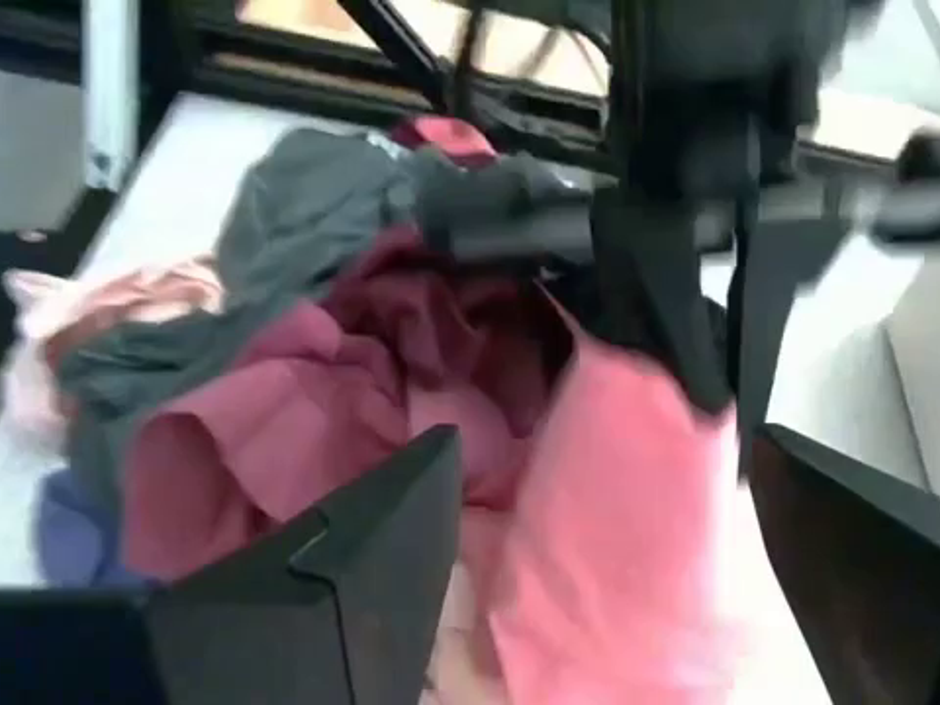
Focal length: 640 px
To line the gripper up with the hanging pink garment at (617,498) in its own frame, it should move 1.1cm right and 5.4cm down.
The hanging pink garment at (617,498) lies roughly 8.9cm from the fingertips.
